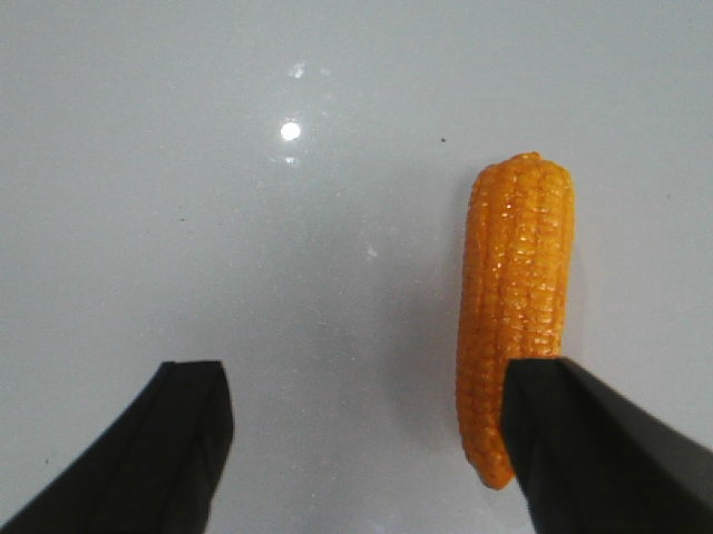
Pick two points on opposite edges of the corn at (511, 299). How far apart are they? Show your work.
Actual size ≈ 13.7 cm
Endpoints: (491, 486), (528, 153)
Size in pixels = √((528 − 491)² + (486 − 153)²) = 335 px
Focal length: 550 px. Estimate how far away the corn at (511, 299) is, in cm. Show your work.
Depth = focal length × actual size / size in pixels = 550 × 13.7 / 335 = 22.5 cm
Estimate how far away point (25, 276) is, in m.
0.285
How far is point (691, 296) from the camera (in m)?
0.248
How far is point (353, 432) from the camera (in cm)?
24.7
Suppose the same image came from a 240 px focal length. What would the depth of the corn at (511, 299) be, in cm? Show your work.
Depth = focal length × actual size / size in pixels = 240 × 13.7 / 335 = 9.8 cm
